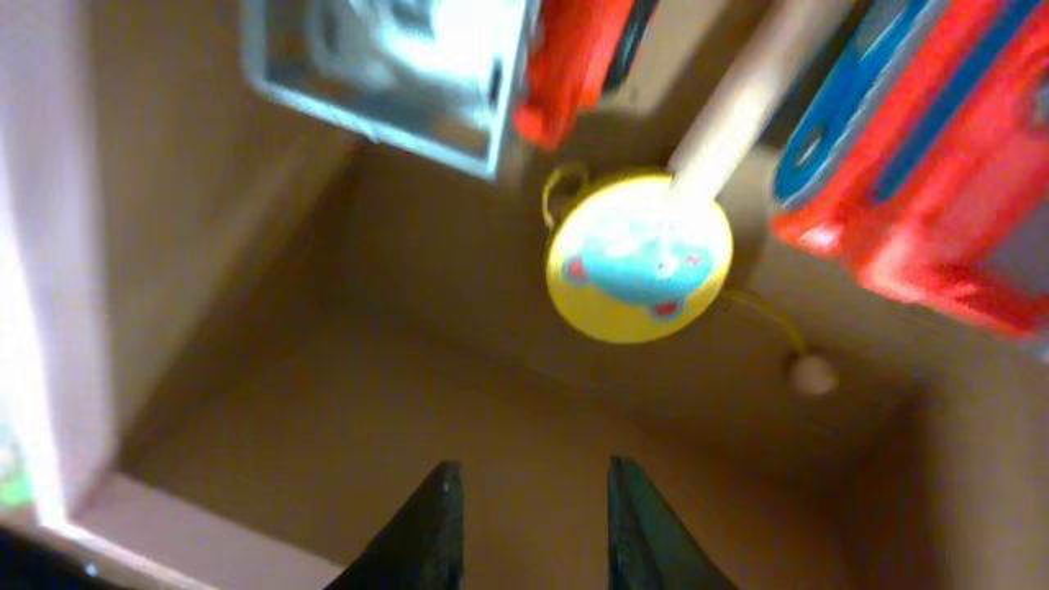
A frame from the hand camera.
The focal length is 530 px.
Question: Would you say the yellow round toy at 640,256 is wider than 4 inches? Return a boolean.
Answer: False

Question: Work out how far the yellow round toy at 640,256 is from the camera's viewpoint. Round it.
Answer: 14 centimetres.

